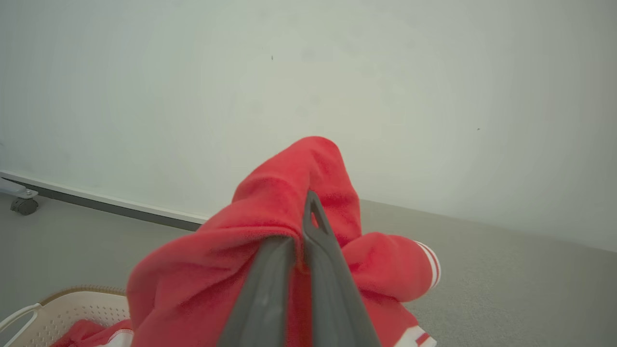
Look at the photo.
the basket near (62, 303) further from lens than point (462, 90)
Answer yes or no. Answer: no
is point (248, 75) behind point (454, 183) depth-wise
Answer yes or no. Answer: no
What's the camera's distance to point (99, 315)? (Unit: mm) Tell me briefly. Answer: From the viewpoint of this photo, point (99, 315) is 449 mm away.
How far apart, point to point, are point (462, 90) and point (248, 75)? (Unit: mm) Tell me briefly. Answer: The distance separating point (462, 90) and point (248, 75) is roughly 520 mm.
Point (140, 120) vs point (548, 102), which is nearer the lens? Tell me briefly. Answer: In the comparison between point (140, 120) and point (548, 102), the closer to the camera is point (548, 102).
Quick one: depth of point (240, 124)? (Unit: mm) Tell me briefly. Answer: The depth of point (240, 124) is 634 mm.
